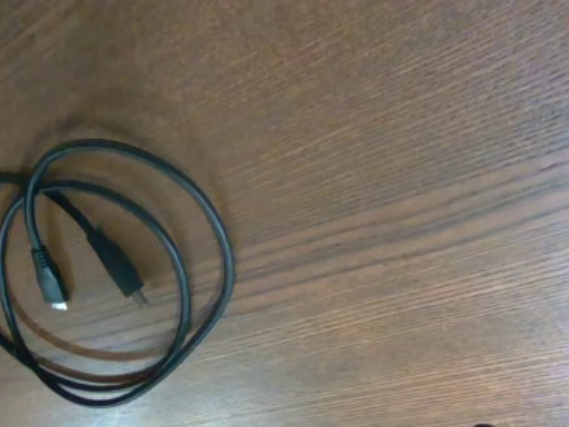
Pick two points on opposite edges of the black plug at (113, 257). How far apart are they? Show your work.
Physical size ≈ 5.4 cm
Endpoints: (94, 229), (144, 304)
Size in pixels = sqrt((144 - 94)^2 + (304 - 229)^2) = 90 px
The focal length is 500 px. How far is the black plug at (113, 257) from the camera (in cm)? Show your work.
Depth = focal length * physical size / size in pixels = 500 * 5.4 / 90 = 30.0 cm
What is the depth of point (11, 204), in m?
0.302
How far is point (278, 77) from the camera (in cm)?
22.4
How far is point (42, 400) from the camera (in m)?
0.380
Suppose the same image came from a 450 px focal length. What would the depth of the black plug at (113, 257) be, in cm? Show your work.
Depth = focal length * physical size / size in pixels = 450 * 5.4 / 90 = 27.0 cm
